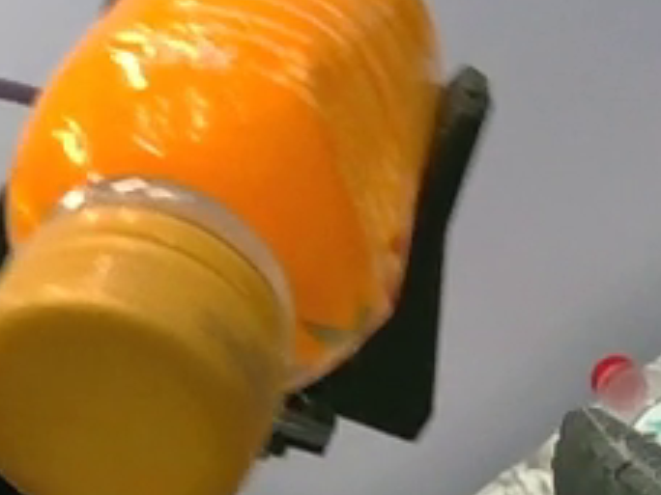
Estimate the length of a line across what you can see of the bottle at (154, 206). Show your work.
Actual size ≈ 6.1 cm
Opposite edges: (11, 165), (401, 278)
Apparent size = √((401 − 11)² + (278 − 165)²) = 406 px
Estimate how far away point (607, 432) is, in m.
0.13
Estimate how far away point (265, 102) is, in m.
0.16
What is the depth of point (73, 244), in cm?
13.9
